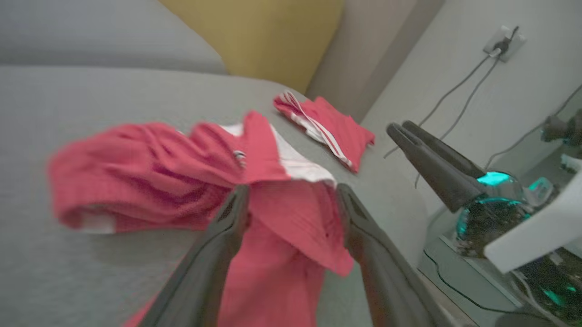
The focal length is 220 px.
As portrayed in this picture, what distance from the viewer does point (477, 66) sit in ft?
2.222

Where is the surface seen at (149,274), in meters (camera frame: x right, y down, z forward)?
(-0.089, 0.063, 0.136)

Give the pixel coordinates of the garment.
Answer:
(149, 172)

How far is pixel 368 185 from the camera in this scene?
0.348m

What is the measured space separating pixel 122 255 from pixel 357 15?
833mm

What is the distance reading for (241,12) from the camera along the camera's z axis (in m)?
0.560

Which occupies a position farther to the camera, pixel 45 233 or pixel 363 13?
pixel 363 13

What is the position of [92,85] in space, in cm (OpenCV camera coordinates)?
(-20.9, -9.3, 22.1)

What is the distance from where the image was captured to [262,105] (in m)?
0.372

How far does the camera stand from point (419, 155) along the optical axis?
159mm

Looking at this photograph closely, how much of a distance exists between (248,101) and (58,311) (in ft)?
1.038

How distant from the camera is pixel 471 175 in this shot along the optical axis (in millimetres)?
145

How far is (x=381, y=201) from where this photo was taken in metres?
0.333

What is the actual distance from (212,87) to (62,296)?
0.972 feet

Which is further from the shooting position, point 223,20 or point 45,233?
point 223,20

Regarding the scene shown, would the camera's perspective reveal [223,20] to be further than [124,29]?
Yes

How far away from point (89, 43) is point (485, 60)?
3.335ft

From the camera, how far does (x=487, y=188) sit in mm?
133
